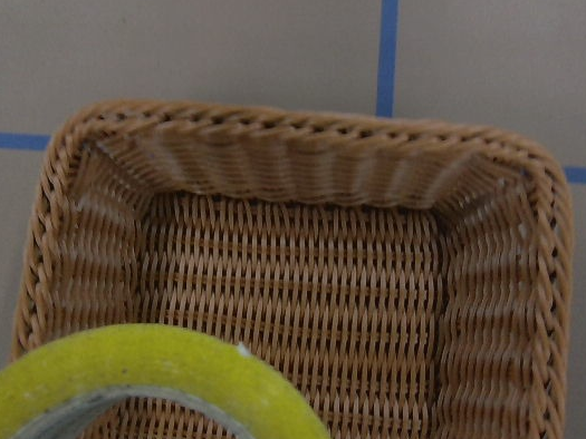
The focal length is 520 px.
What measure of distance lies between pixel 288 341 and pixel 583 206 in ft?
0.616

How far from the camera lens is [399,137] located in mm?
243

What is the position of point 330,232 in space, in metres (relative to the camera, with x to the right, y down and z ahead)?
(0.021, 0.007, 0.293)

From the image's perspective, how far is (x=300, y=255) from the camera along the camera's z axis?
28.9cm

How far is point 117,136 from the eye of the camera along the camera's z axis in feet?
0.825

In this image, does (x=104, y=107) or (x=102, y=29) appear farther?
(x=102, y=29)

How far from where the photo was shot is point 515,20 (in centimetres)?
32.0

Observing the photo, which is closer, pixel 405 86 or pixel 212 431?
pixel 212 431

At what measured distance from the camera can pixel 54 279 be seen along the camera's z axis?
242 mm

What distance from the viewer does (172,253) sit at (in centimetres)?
29.2

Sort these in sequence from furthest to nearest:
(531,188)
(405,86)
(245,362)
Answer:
(405,86), (531,188), (245,362)

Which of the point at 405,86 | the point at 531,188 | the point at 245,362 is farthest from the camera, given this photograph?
the point at 405,86

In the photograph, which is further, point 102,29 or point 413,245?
point 102,29

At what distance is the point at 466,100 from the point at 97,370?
0.268m

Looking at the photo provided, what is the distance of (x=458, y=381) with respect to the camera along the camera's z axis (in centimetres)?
26.7

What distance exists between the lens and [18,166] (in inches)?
12.23

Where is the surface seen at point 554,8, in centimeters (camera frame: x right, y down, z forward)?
(15.9, -12.9, 32.1)

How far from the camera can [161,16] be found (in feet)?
1.058

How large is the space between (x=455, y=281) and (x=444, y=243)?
2.2 cm

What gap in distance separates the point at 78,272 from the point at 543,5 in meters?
0.310

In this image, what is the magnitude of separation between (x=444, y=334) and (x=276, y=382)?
181 mm

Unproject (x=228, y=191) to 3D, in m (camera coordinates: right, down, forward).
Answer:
(-0.036, -0.016, 0.289)
